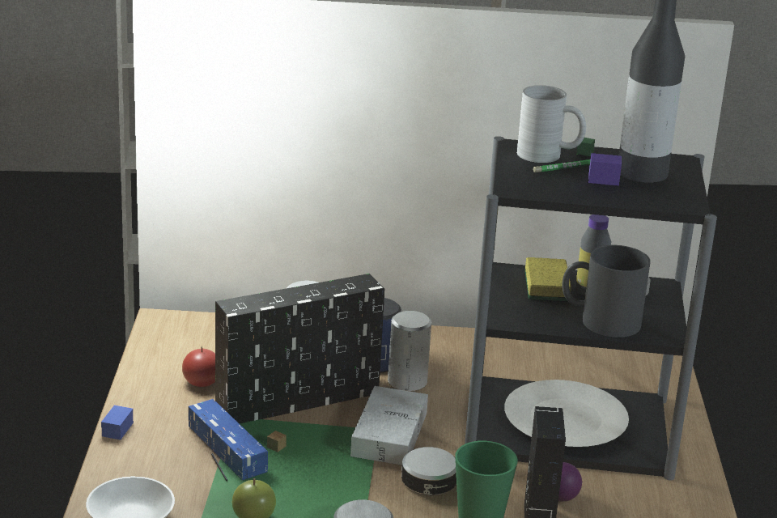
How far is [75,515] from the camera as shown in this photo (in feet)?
7.210

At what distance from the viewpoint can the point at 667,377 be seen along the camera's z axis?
2.533m

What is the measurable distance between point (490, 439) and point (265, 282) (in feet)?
1.941

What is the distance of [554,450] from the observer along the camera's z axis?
83.88 inches

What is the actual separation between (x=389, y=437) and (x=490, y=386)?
267 mm

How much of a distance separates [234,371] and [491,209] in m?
0.498

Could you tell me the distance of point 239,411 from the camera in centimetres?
242.1

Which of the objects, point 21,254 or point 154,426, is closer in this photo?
point 154,426

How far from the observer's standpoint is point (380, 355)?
250.2cm

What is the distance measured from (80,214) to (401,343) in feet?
9.612

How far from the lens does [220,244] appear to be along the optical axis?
275.9 cm

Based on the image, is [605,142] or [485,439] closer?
[485,439]

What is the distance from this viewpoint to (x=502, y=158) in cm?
231.6

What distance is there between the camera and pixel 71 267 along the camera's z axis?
486.9 cm

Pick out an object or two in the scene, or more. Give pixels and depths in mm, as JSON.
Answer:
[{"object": "mug", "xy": [545, 124], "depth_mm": 2280}, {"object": "pencil", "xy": [562, 166], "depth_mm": 2285}]

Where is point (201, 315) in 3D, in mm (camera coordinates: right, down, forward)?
(-333, 100, 2744)

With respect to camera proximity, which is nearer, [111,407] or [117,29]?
[111,407]

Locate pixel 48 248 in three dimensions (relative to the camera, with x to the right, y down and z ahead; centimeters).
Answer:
(-110.4, -3.5, 498.2)
